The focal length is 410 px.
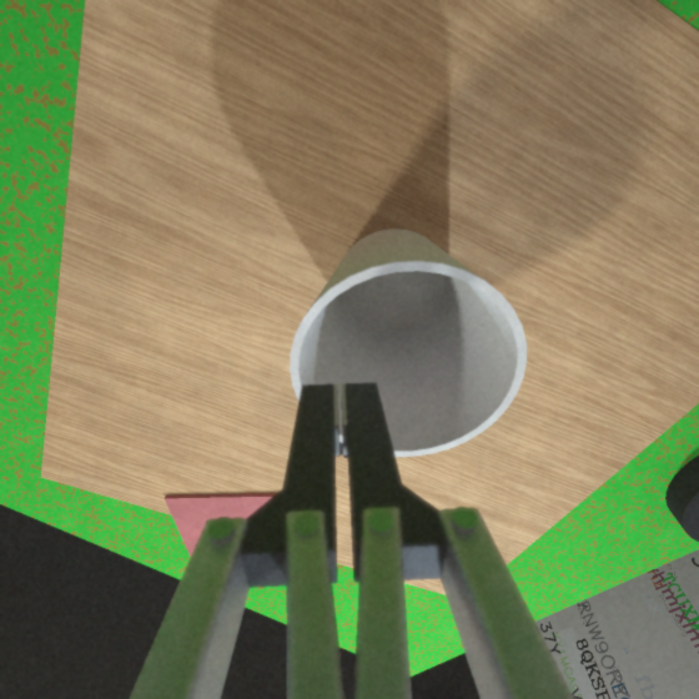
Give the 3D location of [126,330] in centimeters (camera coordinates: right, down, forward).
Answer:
(-12.2, -1.1, 22.5)

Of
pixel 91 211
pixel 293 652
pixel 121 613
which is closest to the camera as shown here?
pixel 293 652

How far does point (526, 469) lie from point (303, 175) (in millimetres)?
228

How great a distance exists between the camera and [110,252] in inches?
7.96

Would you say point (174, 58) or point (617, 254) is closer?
point (174, 58)

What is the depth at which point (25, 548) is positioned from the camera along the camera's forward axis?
1.421 m

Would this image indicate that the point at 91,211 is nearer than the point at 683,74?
No

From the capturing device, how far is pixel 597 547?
31.7 cm

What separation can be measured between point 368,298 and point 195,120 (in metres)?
0.108

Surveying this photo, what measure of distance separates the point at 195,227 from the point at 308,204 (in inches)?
2.18

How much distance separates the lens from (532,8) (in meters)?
0.149

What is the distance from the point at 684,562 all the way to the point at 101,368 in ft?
2.151

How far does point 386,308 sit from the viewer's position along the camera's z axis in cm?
21.0

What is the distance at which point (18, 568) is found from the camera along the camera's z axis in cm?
148.8

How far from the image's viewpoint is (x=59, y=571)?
148.9 centimetres

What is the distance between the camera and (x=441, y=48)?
0.513 ft

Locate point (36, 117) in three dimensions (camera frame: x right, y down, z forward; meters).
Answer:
(-0.131, -0.097, 0.173)
